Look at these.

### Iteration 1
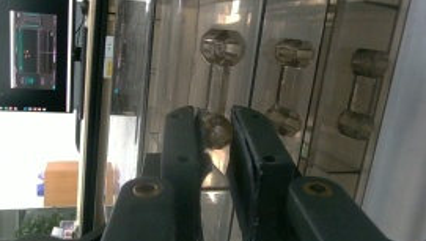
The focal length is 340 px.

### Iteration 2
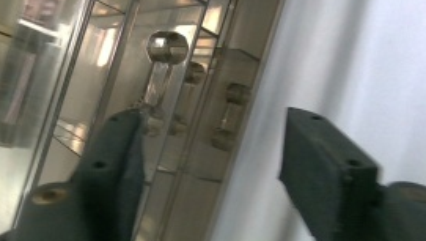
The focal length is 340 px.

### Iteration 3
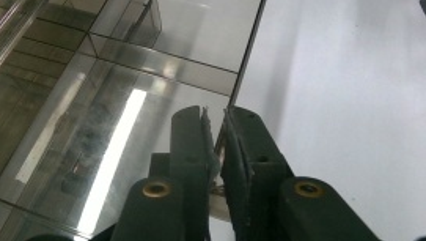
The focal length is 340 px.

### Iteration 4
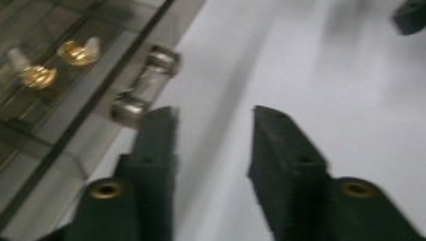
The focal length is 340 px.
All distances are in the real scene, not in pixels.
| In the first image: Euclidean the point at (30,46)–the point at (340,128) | 1.9 m |
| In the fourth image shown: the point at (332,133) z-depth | 0.2 m |
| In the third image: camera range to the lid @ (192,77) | 0.2 m |
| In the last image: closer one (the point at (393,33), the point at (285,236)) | the point at (285,236) |
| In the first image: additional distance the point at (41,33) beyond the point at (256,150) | 1.6 m |
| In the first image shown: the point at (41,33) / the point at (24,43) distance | 0.1 m |
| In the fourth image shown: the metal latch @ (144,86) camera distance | 0.1 m |
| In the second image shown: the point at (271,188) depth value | 0.2 m |
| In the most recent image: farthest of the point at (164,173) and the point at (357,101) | the point at (357,101) |
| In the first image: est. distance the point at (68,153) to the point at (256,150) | 3.3 m |
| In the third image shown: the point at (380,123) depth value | 0.2 m |
